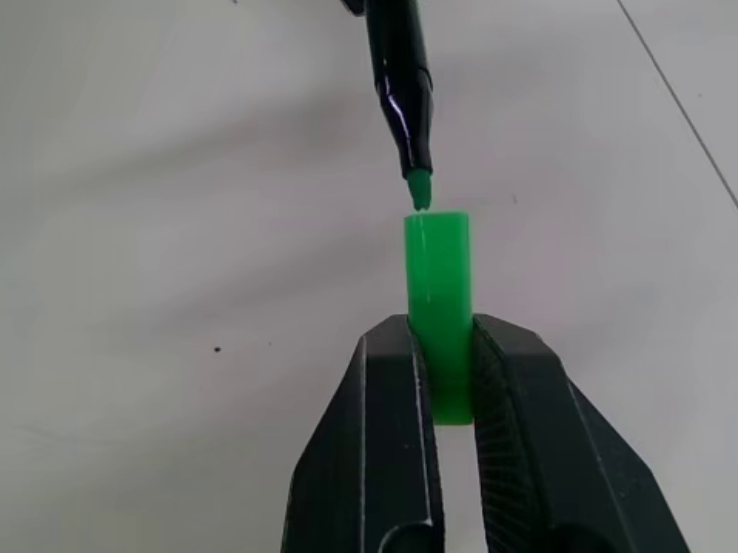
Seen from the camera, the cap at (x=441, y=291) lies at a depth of 10 cm.
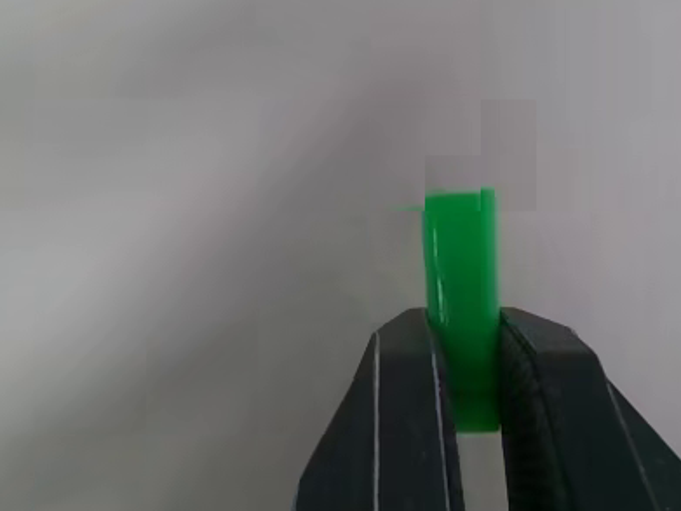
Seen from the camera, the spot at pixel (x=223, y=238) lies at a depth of 12 cm.
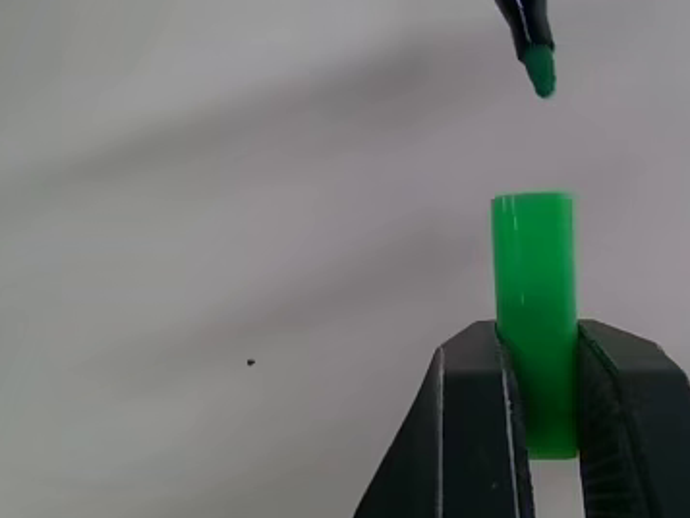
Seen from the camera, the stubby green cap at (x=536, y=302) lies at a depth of 9 cm.
